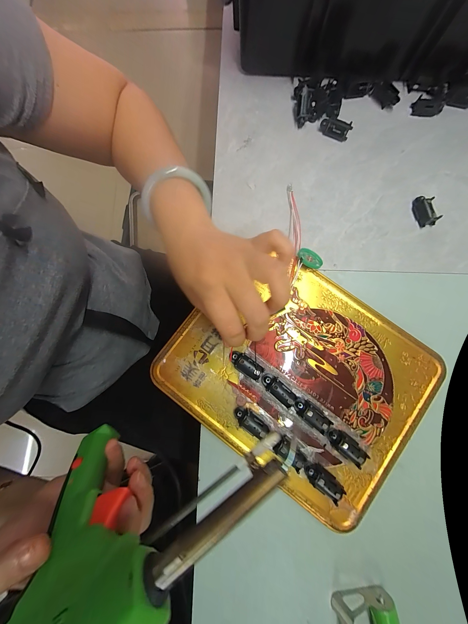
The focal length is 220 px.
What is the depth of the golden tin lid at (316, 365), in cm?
21.1
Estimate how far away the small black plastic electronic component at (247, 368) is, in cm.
20.8
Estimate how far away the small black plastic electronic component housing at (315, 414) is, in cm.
19.9
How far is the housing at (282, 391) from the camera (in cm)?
20.3
